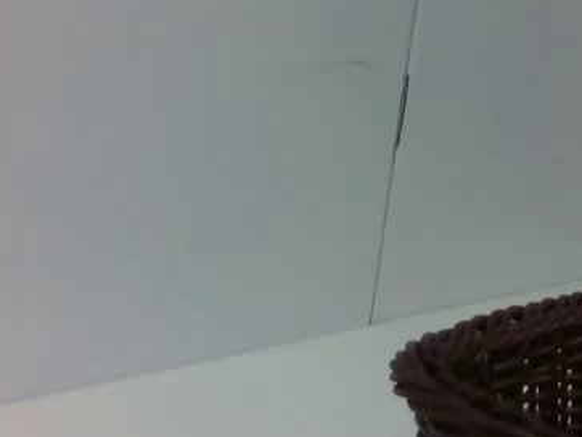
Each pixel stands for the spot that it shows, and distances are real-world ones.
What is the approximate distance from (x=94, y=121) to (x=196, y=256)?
0.310ft

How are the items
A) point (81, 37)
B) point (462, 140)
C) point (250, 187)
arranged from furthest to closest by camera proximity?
point (462, 140)
point (250, 187)
point (81, 37)

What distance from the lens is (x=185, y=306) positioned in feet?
1.63

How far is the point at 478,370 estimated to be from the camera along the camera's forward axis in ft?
0.97

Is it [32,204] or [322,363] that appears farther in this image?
[322,363]

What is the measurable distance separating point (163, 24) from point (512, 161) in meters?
0.28

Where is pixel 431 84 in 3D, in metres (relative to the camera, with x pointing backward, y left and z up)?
(-0.568, -0.082, 0.078)

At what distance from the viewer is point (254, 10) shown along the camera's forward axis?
47.2 centimetres

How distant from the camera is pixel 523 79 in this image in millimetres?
620

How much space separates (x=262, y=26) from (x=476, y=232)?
230 mm

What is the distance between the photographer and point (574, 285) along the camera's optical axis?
2.382ft

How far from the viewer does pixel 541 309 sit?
0.33 meters

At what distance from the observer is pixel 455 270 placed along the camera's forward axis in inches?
24.87

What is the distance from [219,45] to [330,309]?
0.584 feet

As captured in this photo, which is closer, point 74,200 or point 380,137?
point 74,200

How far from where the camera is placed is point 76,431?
1.419 ft

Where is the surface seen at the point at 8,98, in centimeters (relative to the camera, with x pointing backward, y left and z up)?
(-40.5, 11.5, 4.9)

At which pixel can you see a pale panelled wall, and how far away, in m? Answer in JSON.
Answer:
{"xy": [127, 114], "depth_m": 0.443}
